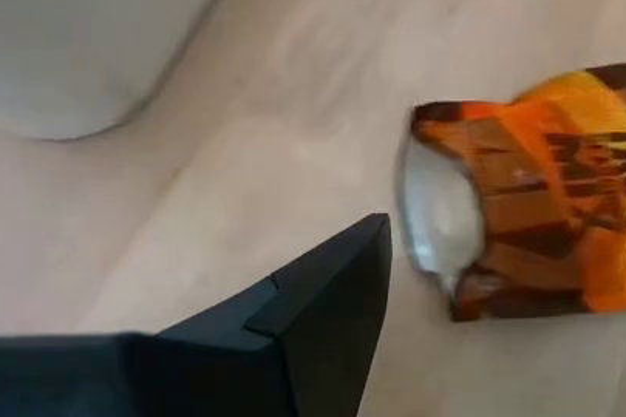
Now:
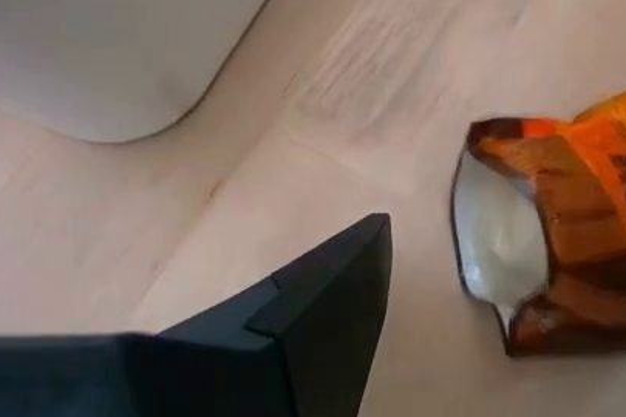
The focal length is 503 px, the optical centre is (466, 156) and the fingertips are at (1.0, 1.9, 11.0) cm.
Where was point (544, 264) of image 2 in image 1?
[480, 234]
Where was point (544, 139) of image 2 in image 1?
[482, 121]
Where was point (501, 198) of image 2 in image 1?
[442, 177]
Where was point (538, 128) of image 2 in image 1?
[476, 111]
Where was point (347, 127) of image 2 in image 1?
[296, 116]
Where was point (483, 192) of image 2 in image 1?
[425, 172]
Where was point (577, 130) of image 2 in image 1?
[513, 112]
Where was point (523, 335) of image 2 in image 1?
[466, 301]
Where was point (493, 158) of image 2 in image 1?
[433, 140]
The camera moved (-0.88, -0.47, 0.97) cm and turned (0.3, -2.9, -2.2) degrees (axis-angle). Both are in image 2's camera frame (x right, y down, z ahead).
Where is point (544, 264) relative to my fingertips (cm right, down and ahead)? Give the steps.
Match in image 1: (480, 234)
Lens distortion: small
With the camera's turn undone = (480, 234) rotated by (-0.3, 2.9, 2.2) degrees = (502, 238)
Disparity in x = 502 − 544 = -42 px
Pixels from centre = 502 − 466 = 36 px
Depth = (focal length × move right − pixels from centre × move ahead) / disparity = (503 × (-0.88) − 36 × 0.97) / (-42) = (-442.64 − 34.92) / (-42) = -477.56 / (-42) = 11.4 cm
Right of the camera = (x − centre x) × depth / focal length = (544 − 466) × 11.4 / 503 = 1.8 cm
Down from the camera = (y − centre y) × depth / focal length = (264 − 156) × 11.4 / 503 = 2.4 cm
From the fingertips = (right, down, depth) − fingertips = (1.8, 2.4, 11.4) − (1.0, 1.9, 11.0) = (0.8, 0.5, 0.4) cm
Between the fingers? yes
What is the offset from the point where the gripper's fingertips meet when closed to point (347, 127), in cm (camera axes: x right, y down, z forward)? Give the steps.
Match in image 1: (296, 116)
Lens distortion: small
With the camera's turn undone = (296, 116) rotated by (-0.3, 2.9, 2.2) degrees = (326, 113)
Disparity in x = 326 − 347 = -21 px
Pixels from centre = 326 − 466 = -140 px
Depth = (focal length × move right − pixels from centre × move ahead) / disparity = (503 × (-0.88) − (-140) × 0.97) / (-21) = (-442.64 − (-135.8)) / (-21) = -306.84 / (-21) = 14.6 cm
Right of the camera = (x − centre x) × depth / focal length = (347 − 466) × 14.6 / 503 = -3.5 cm
Down from the camera = (y − centre y) × depth / focal length = (127 − 156) × 14.6 / 503 = -0.8 cm
From the fingertips = (right, down, depth) − fingertips = (-3.5, -0.8, 14.6) − (1.0, 1.9, 11.0) = (-4.5, -2.7, 3.6) cm
Between the fingers? no
